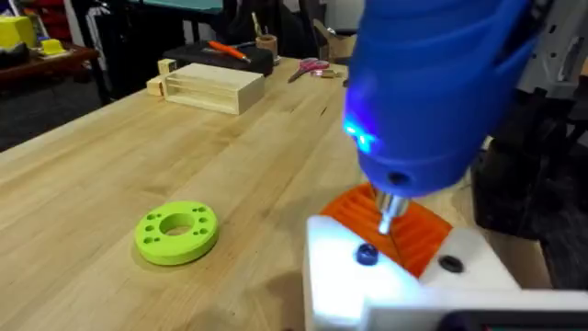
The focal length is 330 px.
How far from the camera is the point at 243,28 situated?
156.6 cm

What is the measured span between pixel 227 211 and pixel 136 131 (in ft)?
0.954

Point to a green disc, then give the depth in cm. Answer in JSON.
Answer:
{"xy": [176, 231], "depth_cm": 38.9}

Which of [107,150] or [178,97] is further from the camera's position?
[178,97]

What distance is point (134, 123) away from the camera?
62.7cm

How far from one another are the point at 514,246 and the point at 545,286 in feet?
0.179

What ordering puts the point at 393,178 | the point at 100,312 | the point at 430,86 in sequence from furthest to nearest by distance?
the point at 100,312 → the point at 393,178 → the point at 430,86

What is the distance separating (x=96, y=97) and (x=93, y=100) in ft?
0.319

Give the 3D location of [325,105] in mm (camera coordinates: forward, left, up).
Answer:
(724, -74, 138)

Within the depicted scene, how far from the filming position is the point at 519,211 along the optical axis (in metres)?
0.419

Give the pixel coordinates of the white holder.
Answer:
(403, 281)

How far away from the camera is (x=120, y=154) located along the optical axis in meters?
0.536

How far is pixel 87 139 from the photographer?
57.5cm

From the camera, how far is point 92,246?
0.370m

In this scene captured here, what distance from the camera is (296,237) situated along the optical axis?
390 millimetres

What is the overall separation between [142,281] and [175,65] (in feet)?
1.890

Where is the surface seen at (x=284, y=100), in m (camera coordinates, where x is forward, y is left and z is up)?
(0.739, 0.016, 0.151)

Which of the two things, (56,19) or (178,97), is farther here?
(56,19)

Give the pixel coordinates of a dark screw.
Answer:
(367, 255)

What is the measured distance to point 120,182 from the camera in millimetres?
472
